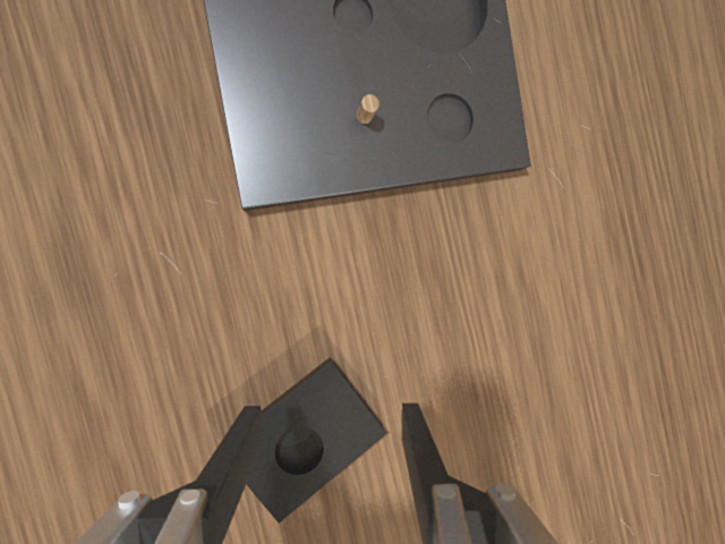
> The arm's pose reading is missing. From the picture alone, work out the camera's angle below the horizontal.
80°
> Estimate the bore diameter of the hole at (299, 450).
2.4 centimetres
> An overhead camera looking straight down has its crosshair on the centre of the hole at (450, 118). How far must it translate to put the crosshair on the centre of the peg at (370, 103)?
4.6 centimetres
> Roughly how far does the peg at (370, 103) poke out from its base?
1.6 centimetres
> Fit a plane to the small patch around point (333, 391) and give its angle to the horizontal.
0°
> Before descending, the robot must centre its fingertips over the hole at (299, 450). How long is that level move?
3.3 centimetres
